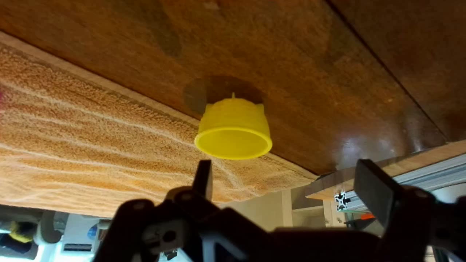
the yellow cup real width ... 6 cm
nearer the camera, the yellow cup or the orange towel ... The yellow cup
3D distance between the orange towel at (97, 149) and the yellow cup at (233, 135) ... 17 cm
